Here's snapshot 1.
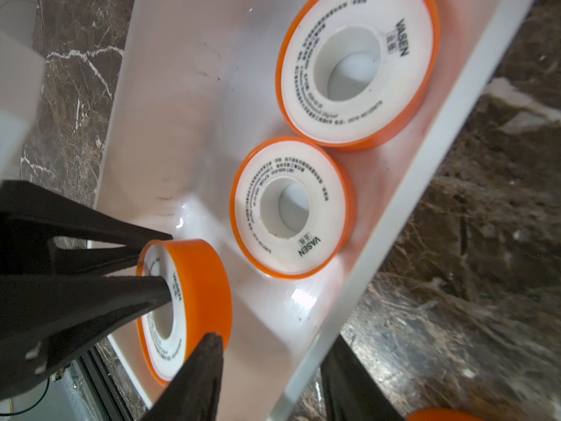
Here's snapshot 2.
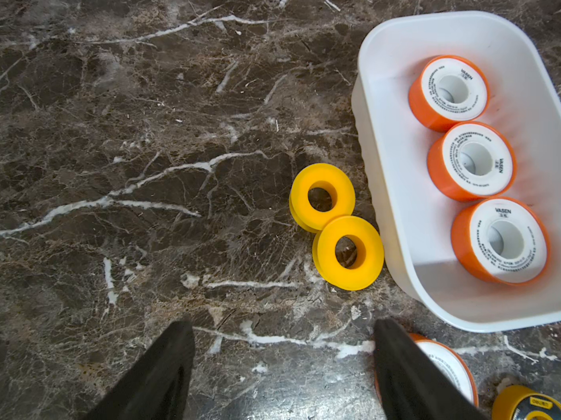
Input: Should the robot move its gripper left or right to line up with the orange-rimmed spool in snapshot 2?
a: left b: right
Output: b: right
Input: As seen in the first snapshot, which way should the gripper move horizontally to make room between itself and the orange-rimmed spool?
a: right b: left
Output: a: right
